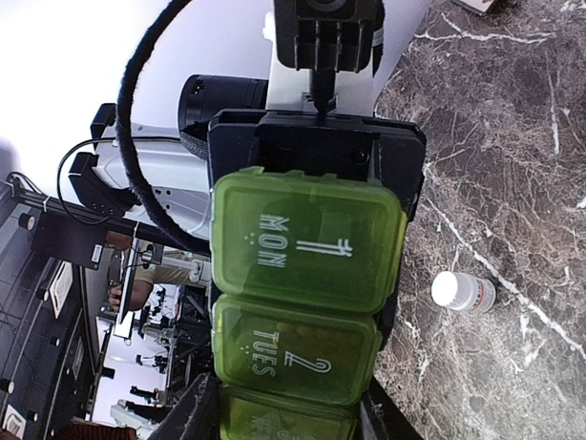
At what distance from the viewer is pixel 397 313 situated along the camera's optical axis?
36.9 centimetres

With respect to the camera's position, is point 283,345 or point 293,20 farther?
point 293,20

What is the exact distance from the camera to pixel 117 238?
891 millimetres

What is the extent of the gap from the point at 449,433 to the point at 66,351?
5.447 meters

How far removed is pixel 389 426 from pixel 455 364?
0.856 feet

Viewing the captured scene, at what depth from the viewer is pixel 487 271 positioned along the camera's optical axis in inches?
10.56

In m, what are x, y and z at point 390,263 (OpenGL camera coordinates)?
(0.021, -0.009, -0.068)

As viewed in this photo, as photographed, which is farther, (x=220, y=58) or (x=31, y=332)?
(x=31, y=332)

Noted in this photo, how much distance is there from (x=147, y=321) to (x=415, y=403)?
354.3cm

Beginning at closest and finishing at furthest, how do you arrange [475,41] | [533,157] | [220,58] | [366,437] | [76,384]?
[366,437] → [533,157] → [475,41] → [220,58] → [76,384]

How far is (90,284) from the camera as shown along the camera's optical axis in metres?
4.600

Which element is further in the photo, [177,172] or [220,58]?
[220,58]

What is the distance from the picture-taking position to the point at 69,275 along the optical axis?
4179mm

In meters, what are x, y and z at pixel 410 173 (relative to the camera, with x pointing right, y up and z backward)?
(0.043, 0.017, -0.115)

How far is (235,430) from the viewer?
0.278 ft

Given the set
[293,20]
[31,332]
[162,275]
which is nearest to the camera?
[293,20]

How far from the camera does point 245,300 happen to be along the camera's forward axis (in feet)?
0.251

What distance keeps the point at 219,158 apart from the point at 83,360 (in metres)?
5.752

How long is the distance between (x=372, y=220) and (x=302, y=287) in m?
0.022

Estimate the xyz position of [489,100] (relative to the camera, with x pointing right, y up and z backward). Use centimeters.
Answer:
(22.1, 13.4, -30.6)

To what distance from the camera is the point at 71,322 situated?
421.5 cm

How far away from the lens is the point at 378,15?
3.80 inches
